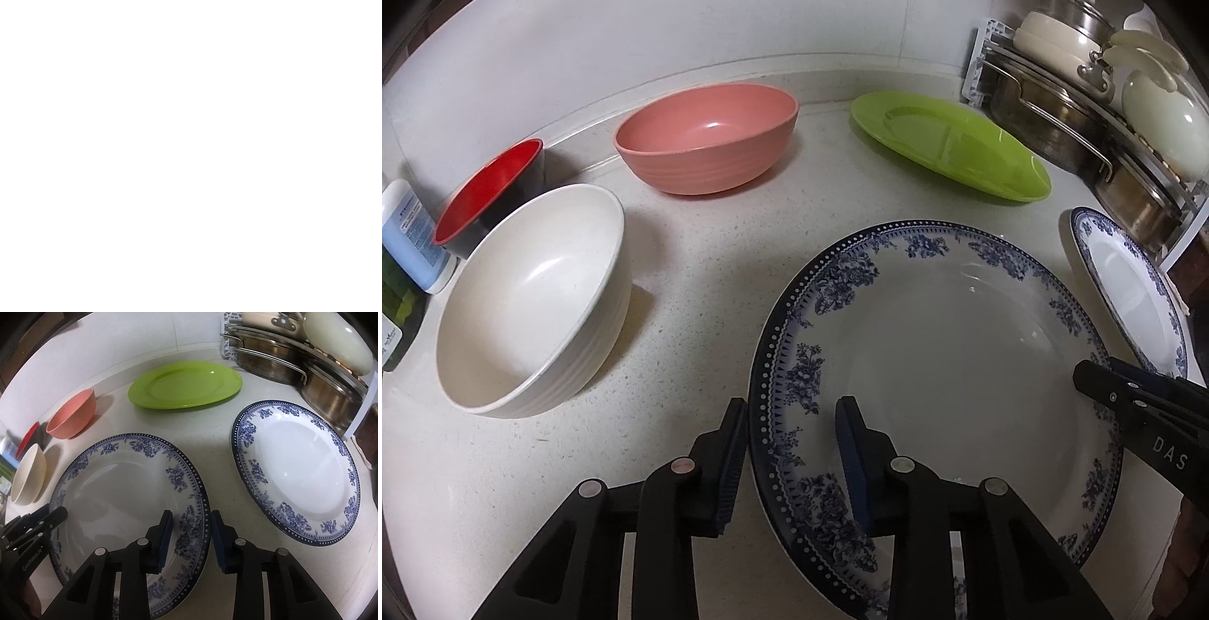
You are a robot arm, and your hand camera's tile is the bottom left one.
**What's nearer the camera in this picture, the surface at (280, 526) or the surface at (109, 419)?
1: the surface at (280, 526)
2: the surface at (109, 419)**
1

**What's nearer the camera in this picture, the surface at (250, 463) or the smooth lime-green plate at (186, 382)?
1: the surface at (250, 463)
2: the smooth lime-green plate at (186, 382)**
1

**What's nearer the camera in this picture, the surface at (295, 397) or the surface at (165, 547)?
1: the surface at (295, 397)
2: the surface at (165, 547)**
2

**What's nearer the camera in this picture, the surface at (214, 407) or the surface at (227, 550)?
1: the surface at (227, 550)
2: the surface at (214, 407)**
1

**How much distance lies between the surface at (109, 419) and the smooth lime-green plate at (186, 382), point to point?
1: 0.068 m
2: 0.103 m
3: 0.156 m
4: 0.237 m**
3

